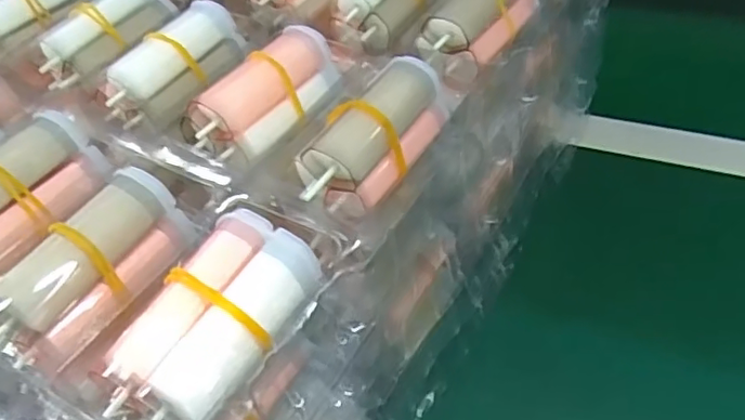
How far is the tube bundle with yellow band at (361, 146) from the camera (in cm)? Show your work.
Opposite edges: (438, 77), (323, 199)
True span: about 6.3 cm
Span in pixels = sqrt((438 - 323)^2 + (199 - 77)^2) = 168 px
Focal length: about 660 px
Depth = focal length * true span / span in pixels = 660 * 6.3 / 168 = 24.8 cm
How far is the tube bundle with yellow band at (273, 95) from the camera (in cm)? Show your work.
Opposite edges: (196, 147), (325, 41)
True span: about 6.9 cm
Span in pixels = sqrt((325 - 196)^2 + (147 - 41)^2) = 167 px
Depth = focal length * true span / span in pixels = 660 * 6.9 / 167 = 27.3 cm
